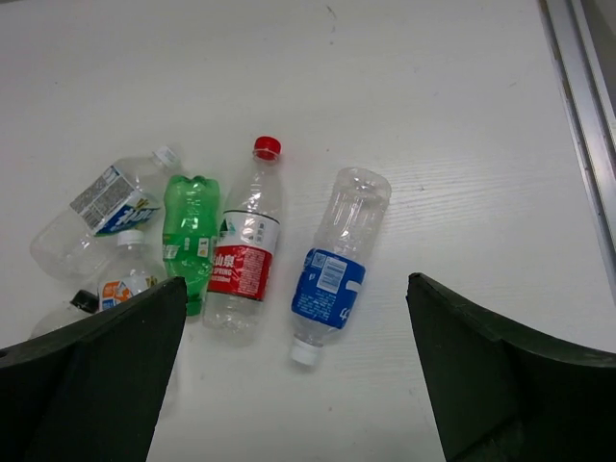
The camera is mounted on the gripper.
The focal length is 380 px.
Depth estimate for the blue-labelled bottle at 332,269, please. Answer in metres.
0.377 m.
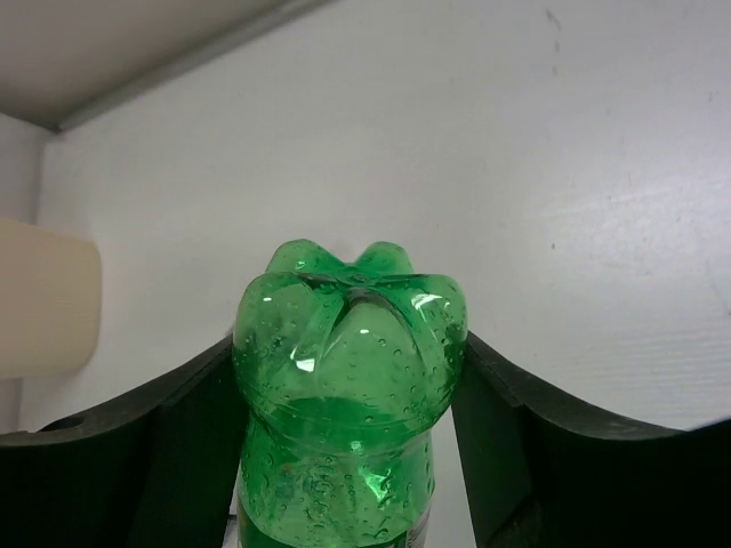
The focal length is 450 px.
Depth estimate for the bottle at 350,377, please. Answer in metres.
0.101 m.
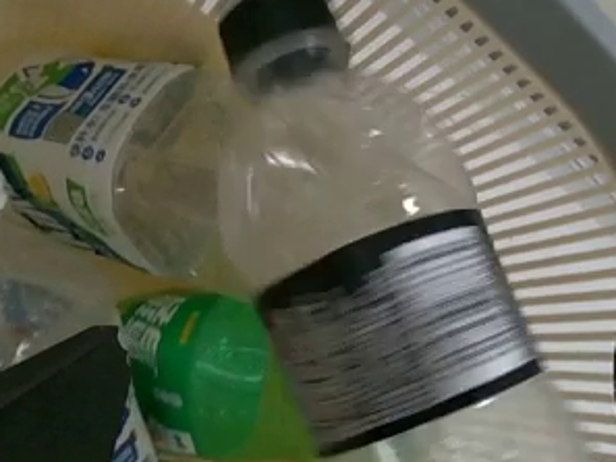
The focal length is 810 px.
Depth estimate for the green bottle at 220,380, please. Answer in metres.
0.267 m.
